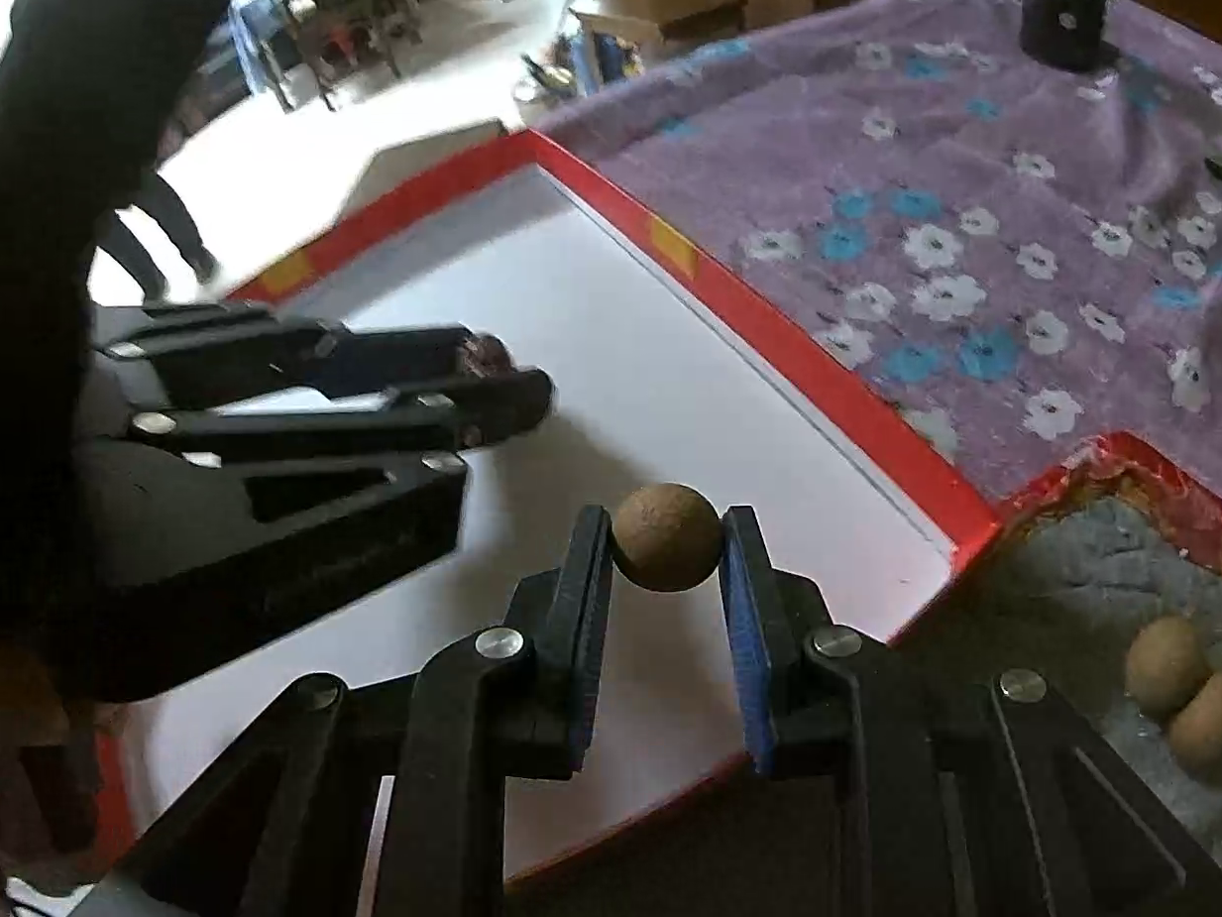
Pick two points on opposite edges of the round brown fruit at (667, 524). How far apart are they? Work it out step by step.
Actual span ~ 2.0 cm
Opposite edges: (667, 484), (667, 591)
Apparent span = 591 - 484 = 107 px
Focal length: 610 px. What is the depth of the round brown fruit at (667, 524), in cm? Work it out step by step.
Distance from the camera = focal length * actual span / apparent span = 610 * 2.0 / 107 = 11.4 cm
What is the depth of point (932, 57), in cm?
30.9
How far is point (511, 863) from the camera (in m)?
0.103
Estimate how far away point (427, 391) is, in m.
0.134
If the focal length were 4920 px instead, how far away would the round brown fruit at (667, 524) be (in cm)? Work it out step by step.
Distance from the camera = focal length * actual span / apparent span = 4920 * 2.0 / 107 = 92.0 cm
